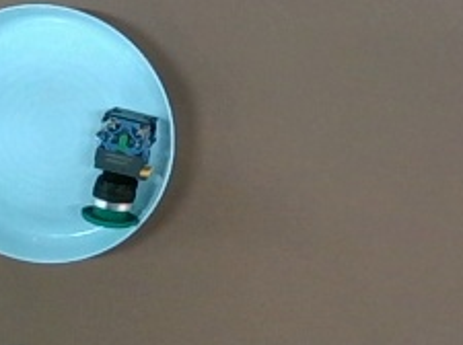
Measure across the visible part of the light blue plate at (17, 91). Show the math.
Physical size ≈ 18.2 cm
Opposite edges: (44, 5), (44, 261)
Size in the image = 261 − 5 = 256 px
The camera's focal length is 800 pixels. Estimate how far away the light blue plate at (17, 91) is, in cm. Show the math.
Distance from the camera = focal length × physical size / size in the image = 800 × 18.2 / 256 = 56.9 cm
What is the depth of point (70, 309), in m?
0.584
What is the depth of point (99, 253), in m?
0.579
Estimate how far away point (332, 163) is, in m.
0.564
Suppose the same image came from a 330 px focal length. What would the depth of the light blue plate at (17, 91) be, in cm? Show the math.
Distance from the camera = focal length × physical size / size in the image = 330 × 18.2 / 256 = 23.5 cm
